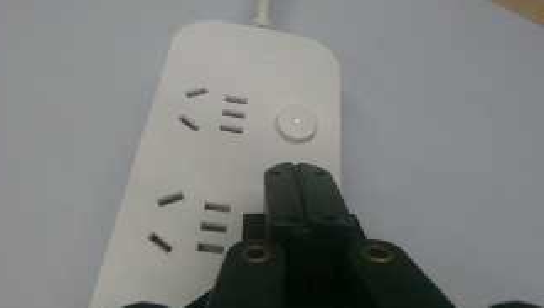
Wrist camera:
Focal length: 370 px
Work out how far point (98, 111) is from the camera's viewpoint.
6.1 in, roughly.
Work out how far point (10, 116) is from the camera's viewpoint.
5.7 in, roughly.
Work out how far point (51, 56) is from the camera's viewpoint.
6.5 in, roughly.
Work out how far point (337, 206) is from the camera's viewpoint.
3.1 in, roughly.
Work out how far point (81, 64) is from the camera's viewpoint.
6.5 in, roughly.
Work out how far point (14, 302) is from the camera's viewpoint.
4.4 in, roughly.
